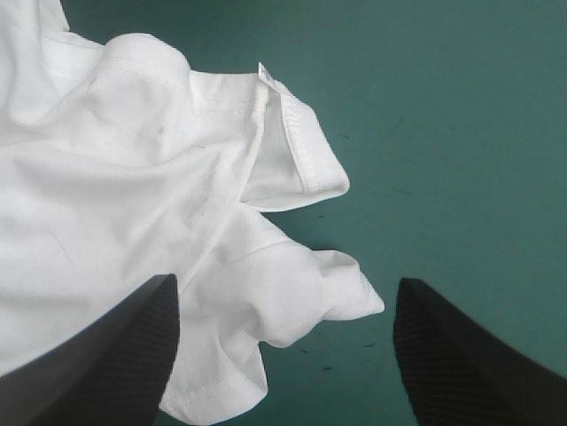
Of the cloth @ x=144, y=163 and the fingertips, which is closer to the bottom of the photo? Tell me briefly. The fingertips are nearer the bottom of the photo than the cloth @ x=144, y=163.
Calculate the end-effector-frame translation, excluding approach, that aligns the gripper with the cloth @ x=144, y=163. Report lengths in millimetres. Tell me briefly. Shift it 79 mm to the left and 2 mm up.
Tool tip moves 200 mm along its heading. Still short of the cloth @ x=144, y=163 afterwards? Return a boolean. False
